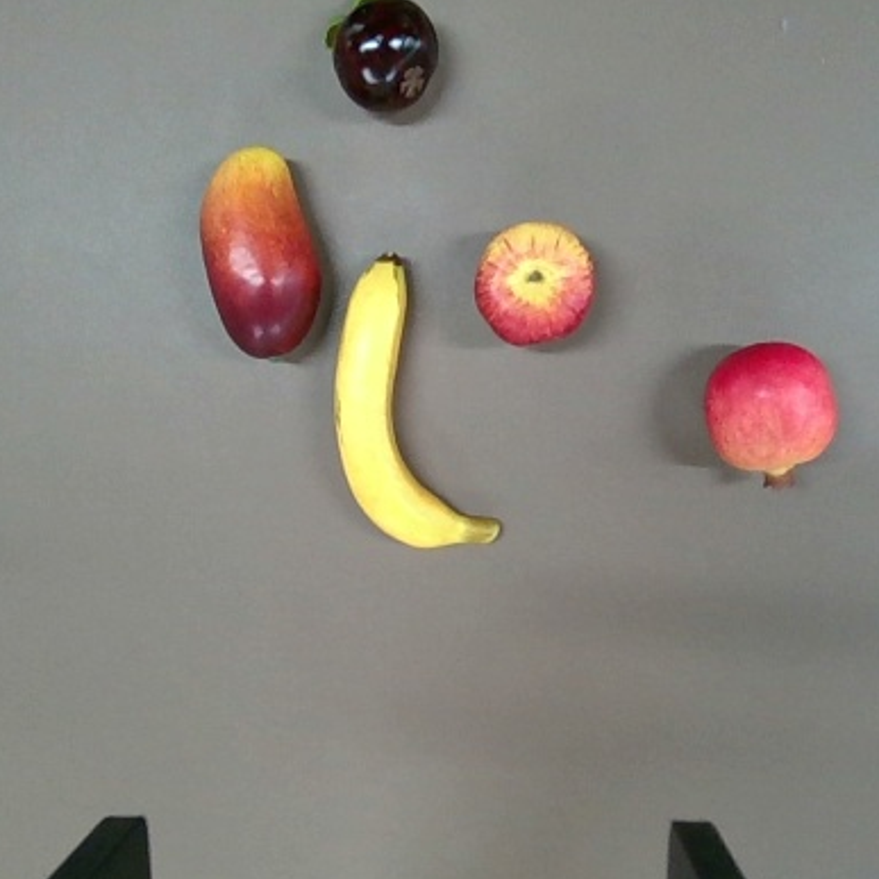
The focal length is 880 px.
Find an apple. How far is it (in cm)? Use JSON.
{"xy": [534, 273], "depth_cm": 49.2}
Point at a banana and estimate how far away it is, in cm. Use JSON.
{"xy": [389, 491], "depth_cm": 55.2}
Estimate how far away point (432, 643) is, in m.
0.612
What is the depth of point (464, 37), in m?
0.524
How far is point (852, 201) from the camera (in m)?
0.533
